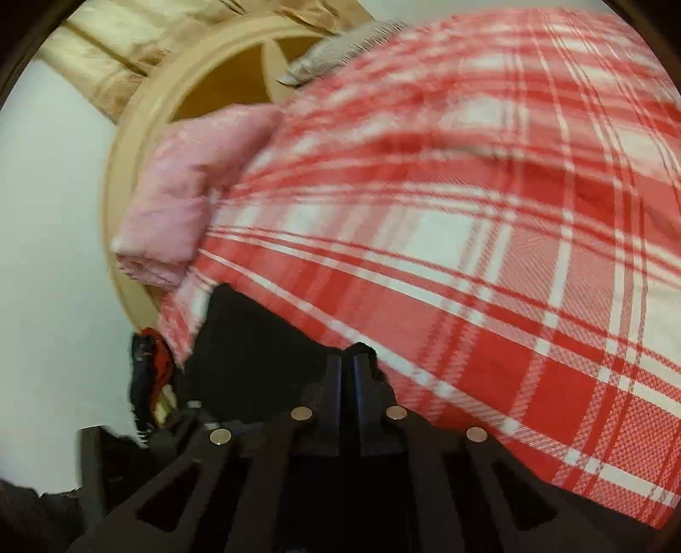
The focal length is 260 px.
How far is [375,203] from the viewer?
0.21 metres

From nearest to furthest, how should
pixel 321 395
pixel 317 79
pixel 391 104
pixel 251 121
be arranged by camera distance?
pixel 321 395 → pixel 391 104 → pixel 251 121 → pixel 317 79

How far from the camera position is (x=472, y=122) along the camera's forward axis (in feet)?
0.59

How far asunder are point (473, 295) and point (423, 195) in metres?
0.09

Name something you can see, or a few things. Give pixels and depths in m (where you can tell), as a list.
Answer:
- round beige headboard (140, 128)
- folded pink blanket (191, 187): 0.448 m
- black pants (255, 340): 0.198 m

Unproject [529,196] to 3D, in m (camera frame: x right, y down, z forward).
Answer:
(0.116, -0.060, 0.124)

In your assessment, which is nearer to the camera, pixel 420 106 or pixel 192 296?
pixel 420 106

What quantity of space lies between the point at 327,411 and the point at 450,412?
6.1 cm

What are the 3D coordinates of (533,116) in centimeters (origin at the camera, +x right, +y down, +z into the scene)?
(16.5, -15.3, 14.1)

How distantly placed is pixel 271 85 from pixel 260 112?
48.2cm

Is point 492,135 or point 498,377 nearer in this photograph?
point 498,377

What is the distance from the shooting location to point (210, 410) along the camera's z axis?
0.633ft

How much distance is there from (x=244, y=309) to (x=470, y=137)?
0.25 m

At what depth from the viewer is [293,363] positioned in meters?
0.17

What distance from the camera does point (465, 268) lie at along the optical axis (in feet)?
0.44

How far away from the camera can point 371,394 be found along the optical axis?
0.10 m

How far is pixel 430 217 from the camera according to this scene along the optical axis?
165 mm

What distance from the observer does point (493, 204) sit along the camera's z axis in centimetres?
13.9
